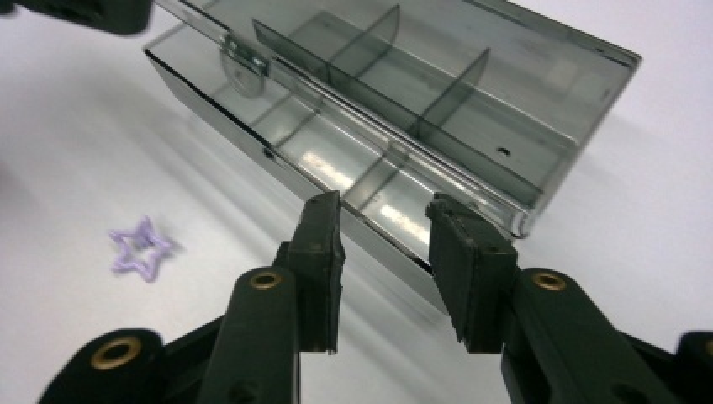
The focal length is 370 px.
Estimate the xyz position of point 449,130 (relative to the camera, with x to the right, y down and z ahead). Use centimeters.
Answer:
(5.0, -3.8, 19.4)

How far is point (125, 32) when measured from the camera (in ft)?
0.488

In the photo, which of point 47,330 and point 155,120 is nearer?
point 47,330

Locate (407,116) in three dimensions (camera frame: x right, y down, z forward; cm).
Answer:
(2.4, -4.0, 17.2)

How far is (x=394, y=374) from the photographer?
14.2cm

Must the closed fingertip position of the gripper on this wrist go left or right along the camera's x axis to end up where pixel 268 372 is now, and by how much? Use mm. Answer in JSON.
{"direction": "left", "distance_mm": 20}

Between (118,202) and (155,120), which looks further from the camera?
(155,120)

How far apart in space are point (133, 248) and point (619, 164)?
241 mm

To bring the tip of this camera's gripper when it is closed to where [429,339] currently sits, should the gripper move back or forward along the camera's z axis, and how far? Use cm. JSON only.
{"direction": "forward", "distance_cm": 3.5}

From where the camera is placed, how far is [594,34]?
22.4 centimetres

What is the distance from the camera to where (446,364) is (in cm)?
14.3

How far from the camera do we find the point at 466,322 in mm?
76

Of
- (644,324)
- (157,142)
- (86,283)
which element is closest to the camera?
(644,324)

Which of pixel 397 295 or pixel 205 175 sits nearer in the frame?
pixel 397 295

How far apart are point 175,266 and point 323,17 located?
0.599ft

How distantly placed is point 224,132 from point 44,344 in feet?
0.392

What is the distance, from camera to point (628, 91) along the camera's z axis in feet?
0.660

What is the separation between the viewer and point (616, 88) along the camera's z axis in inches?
5.71

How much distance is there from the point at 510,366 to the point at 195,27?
0.600ft

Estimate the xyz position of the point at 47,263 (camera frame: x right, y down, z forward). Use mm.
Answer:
(-147, 30, 173)

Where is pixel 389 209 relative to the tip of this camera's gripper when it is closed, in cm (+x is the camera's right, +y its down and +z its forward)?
(0.7, -0.3, 6.3)

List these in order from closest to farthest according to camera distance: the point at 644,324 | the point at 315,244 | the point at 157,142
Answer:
the point at 315,244, the point at 644,324, the point at 157,142

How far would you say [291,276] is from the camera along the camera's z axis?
0.069m

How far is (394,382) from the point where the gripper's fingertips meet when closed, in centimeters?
7.0

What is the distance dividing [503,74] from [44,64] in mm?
291

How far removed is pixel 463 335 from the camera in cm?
7.8

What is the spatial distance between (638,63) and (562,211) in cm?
6.7
